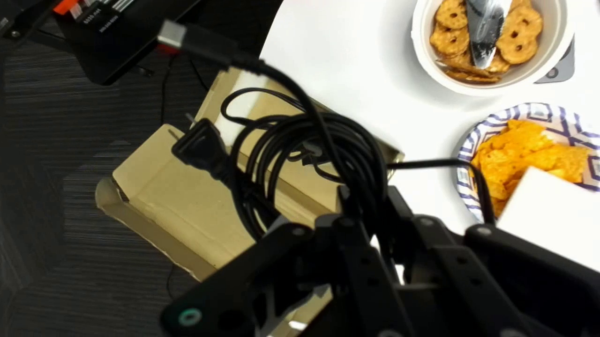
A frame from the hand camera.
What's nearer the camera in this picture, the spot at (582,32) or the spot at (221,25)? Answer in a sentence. Comparing how far the spot at (582,32) and the spot at (221,25) are from the camera, the nearer is the spot at (582,32).
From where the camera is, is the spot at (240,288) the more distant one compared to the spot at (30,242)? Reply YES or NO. NO.
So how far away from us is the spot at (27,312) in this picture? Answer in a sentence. The spot at (27,312) appears at a camera distance of 1682 millimeters.
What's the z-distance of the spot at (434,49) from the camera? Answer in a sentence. Seen from the camera, the spot at (434,49) lies at a depth of 414 millimeters.
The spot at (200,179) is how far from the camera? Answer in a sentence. The z-distance from the camera to the spot at (200,179) is 452 millimeters.
